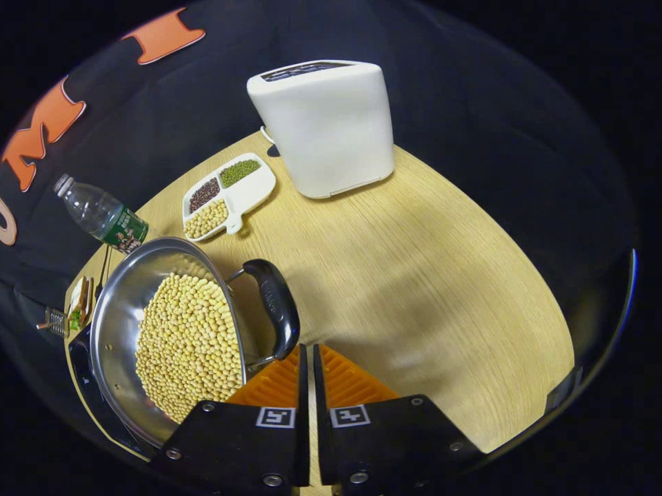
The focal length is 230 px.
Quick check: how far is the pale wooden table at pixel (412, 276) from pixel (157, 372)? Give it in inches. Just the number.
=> 11.7
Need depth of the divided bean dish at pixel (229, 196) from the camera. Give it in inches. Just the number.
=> 10.7
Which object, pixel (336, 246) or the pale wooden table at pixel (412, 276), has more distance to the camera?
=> pixel (336, 246)
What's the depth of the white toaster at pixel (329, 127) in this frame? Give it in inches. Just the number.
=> 6.3
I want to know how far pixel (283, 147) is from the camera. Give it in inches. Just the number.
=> 7.0
